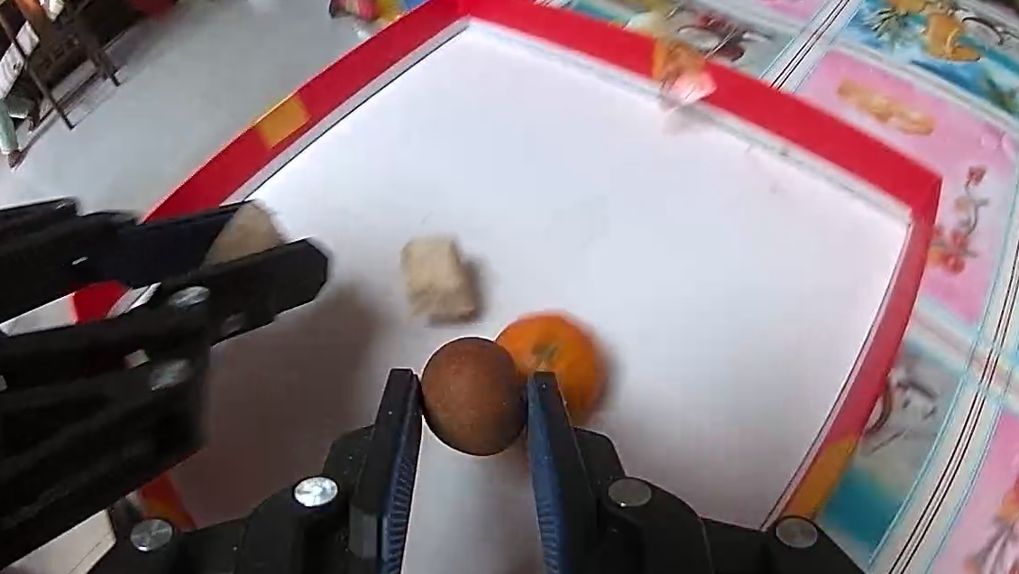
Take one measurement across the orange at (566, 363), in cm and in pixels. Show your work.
Actual span ~ 3.1 cm
Endpoints: (518, 319), (600, 394)
Span in pixels = sqrt((600 - 518)**2 + (394 - 319)**2) = 111 px
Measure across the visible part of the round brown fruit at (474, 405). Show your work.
Actual span ~ 2.6 cm
Endpoints: (464, 337), (482, 455)
Span in pixels = sqrt((482 - 464)**2 + (455 - 337)**2) = 119 px
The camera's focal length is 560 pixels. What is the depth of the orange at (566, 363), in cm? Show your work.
Depth = focal length * actual span / span in pixels = 560 * 3.1 / 111 = 15.6 cm
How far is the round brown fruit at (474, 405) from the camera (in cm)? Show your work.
Depth = focal length * actual span / span in pixels = 560 * 2.6 / 119 = 12.2 cm
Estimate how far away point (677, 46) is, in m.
0.21
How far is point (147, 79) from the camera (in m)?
2.43
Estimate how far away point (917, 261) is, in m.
0.14
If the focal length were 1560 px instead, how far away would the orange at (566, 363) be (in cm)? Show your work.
Depth = focal length * actual span / span in pixels = 1560 * 3.1 / 111 = 43.6 cm
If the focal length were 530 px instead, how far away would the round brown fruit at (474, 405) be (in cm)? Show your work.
Depth = focal length * actual span / span in pixels = 530 * 2.6 / 119 = 11.6 cm
